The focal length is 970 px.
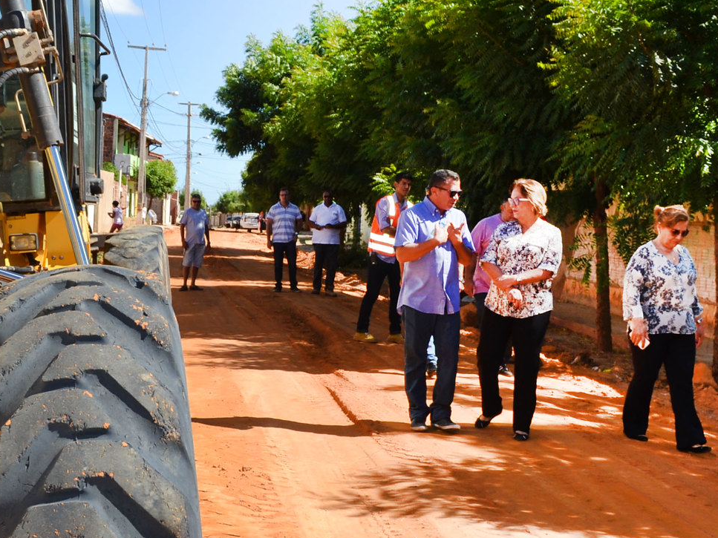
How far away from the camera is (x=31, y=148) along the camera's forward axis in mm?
5132

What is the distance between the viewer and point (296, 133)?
29902 mm

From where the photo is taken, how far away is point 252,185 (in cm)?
4559

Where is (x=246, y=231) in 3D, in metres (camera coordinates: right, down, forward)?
(-7.78, -2.60, 66.41)

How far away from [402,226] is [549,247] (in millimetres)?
1159

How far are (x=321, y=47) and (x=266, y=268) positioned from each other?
745 cm

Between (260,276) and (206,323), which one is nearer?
(206,323)

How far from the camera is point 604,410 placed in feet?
29.1

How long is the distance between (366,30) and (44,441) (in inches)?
714

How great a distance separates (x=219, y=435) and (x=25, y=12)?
3.97 meters

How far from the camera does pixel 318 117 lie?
24.2 meters

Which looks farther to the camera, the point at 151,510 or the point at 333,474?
the point at 333,474

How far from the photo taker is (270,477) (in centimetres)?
621

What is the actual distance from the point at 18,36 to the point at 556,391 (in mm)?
6925

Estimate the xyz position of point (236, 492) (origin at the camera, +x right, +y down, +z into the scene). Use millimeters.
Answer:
(-755, 1375, 5864)

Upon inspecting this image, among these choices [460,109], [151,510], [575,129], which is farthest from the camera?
[460,109]

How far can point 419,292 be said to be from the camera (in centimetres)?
771

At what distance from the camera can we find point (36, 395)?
6.44 ft

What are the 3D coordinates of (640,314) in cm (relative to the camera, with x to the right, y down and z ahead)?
(211, 35, 745)

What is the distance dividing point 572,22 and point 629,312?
3.35 meters

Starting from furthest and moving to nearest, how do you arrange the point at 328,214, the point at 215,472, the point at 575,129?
1. the point at 328,214
2. the point at 575,129
3. the point at 215,472

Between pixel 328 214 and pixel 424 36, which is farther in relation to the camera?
pixel 328 214

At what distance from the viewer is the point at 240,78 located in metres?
40.9
